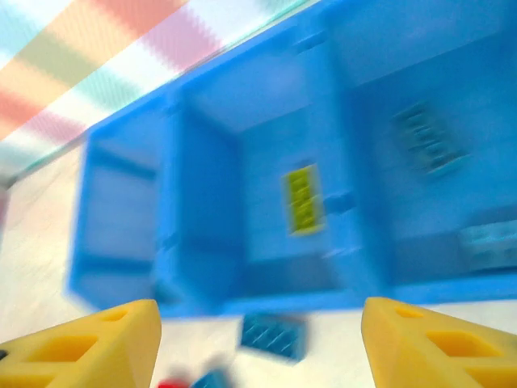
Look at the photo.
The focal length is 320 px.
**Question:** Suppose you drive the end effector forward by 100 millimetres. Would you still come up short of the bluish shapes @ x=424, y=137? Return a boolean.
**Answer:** True

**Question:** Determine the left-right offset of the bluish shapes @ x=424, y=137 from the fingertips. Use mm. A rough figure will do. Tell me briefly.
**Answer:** Approximately 153 millimetres to the right.

